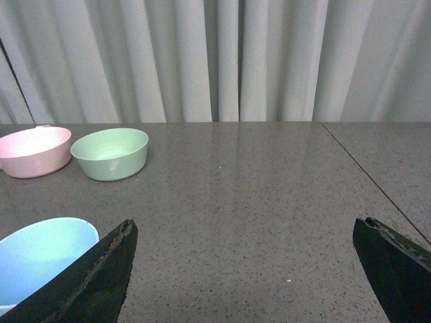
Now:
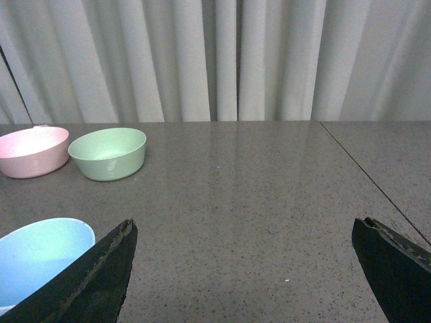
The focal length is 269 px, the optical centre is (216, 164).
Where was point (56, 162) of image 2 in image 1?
[58, 162]
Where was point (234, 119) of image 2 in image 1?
[236, 120]
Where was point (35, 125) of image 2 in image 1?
[37, 125]
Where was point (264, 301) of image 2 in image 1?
[266, 301]
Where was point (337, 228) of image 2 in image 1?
[338, 229]
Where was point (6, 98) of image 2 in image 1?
[8, 98]
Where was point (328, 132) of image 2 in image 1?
[330, 133]
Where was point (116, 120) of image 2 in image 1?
[118, 121]
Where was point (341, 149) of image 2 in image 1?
[343, 150]
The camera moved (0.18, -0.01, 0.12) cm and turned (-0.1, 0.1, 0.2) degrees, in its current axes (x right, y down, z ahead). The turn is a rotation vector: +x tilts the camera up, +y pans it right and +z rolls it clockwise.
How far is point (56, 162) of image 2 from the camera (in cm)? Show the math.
Same point in image 1: (58, 162)
Lens distortion: small
Corrected for the turn = (58, 162) rotated by (0.1, -0.1, -0.2) degrees = (57, 162)
Disparity in x = 57 - 56 = 1 px, too small to triangulate
Estimated depth ≈ 42.9 cm
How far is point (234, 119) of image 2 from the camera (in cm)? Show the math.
Same point in image 1: (236, 120)
Lens distortion: small
Corrected for the turn = (236, 120) rotated by (0.1, -0.1, -0.2) degrees = (235, 119)
Disparity in x = 235 - 234 = 1 px, too small to triangulate
Estimated depth ≈ 63.8 cm
